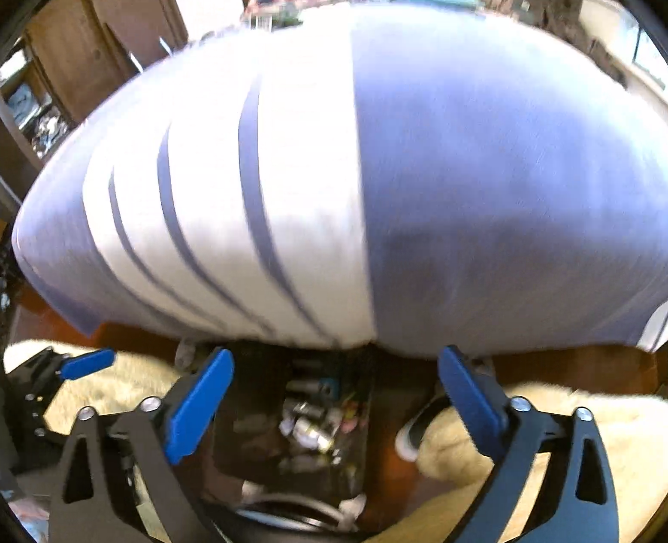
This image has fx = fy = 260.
Of the point at (151,135) and the point at (466,113), the one in front from the camera's view is the point at (466,113).
Depth comparison of the point at (490,232) and the point at (324,461): the farther is the point at (324,461).
The point at (467,213) lies at roughly 99mm from the camera.
